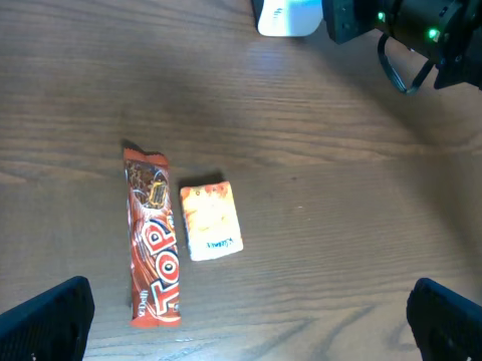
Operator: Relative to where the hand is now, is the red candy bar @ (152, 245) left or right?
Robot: Pretty sure it's left.
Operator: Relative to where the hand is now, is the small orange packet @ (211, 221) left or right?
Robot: Pretty sure it's left.
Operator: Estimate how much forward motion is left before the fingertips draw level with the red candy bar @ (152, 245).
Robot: About 18.9cm.
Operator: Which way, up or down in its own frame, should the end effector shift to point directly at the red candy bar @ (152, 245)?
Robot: It's down.
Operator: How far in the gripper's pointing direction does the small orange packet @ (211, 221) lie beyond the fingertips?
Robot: About 21.1cm.
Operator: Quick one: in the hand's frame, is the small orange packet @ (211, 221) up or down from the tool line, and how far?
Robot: Move the gripper 11.1cm down.
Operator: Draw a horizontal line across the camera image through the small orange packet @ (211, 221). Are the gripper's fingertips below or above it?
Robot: The gripper's fingertips appear below the small orange packet @ (211, 221) in the camera image.
